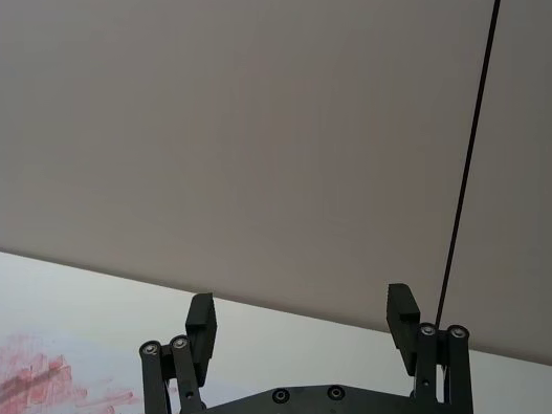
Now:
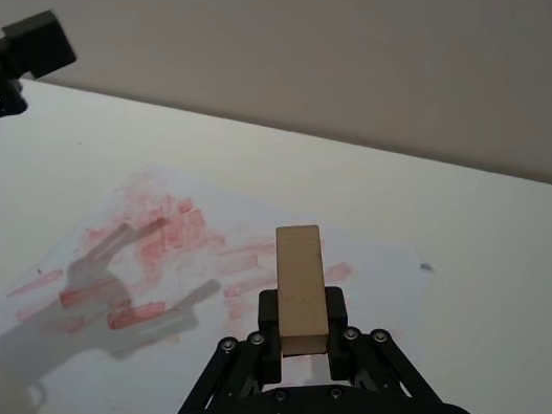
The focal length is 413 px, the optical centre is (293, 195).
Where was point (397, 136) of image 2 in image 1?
[255, 297]
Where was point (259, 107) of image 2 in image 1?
[142, 274]
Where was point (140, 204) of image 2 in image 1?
[11, 364]
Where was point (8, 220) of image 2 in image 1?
out of view
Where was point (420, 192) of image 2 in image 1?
[267, 342]
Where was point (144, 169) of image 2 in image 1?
[22, 330]
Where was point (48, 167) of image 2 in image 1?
out of view
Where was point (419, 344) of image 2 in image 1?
out of view
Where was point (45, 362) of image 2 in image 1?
out of view
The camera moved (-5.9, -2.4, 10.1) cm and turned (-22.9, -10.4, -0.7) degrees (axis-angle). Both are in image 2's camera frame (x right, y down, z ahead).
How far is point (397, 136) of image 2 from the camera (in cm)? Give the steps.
Match in image 1: (255, 297)
Lens distortion: small
Corrected for the turn = (255, 297) rotated by (22.9, 10.4, 0.7) degrees = (331, 129)
Parallax in x = 331 - 397 = -66 px
Pixels from centre = 331 - 293 = 38 px
Depth = (focal length × move right - pixels from centre × move ahead) / parallax = (413 × (-5.9) - 38 × 10.1) / (-66) = (-2436.7 - 383.8) / (-66) = -2820.5 / (-66) = 42.7 cm
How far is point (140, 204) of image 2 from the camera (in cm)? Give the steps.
Match in image 1: (11, 364)
Lens distortion: small
Corrected for the turn = (11, 364) rotated by (22.9, 10.4, 0.7) degrees = (124, 181)
Parallax in y = 181 - 204 = -23 px
Pixels from centre = 181 - 195 = -14 px
Depth = (focal length × move down - pixels from centre × move ahead) / parallax = (413 × (-2.4) - (-14) × 10.1) / (-23) = (-991.2 - (-141.4)) / (-23) = -849.8 / (-23) = 36.9 cm
